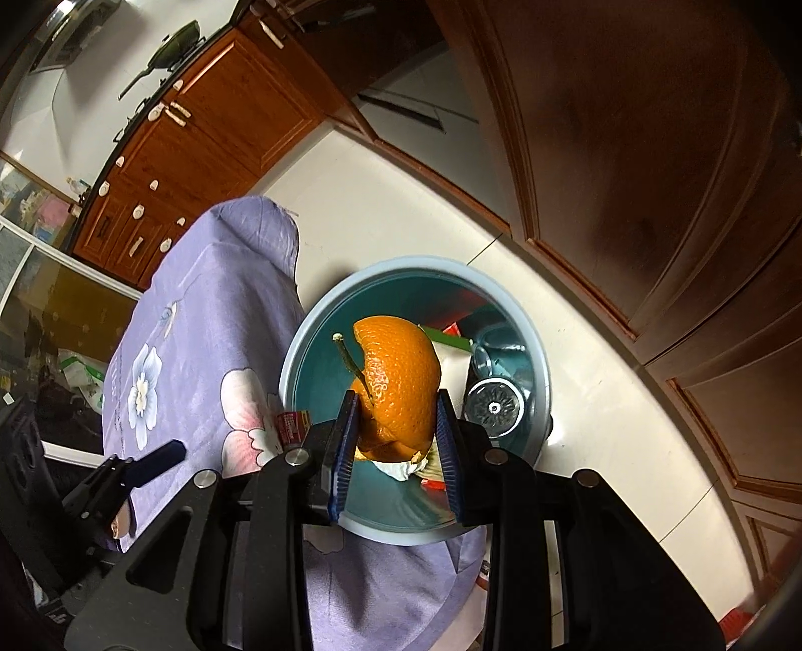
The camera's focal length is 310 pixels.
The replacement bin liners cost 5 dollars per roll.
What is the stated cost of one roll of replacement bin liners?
5 dollars per roll
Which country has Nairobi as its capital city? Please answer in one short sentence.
Nairobi is the capital city of Kenya.
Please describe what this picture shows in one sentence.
A black two-jawed gripper holds a piece of orange peel above a round bin containing assorted rubbish, beside a purple floral cloth in a kitchen with brown wooden cabinets.
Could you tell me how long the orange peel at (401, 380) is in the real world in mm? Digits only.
59
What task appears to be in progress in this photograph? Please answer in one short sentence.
The gripper appears to be dropping an orange peel into a waste bin.
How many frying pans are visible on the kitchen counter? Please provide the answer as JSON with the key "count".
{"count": 1}
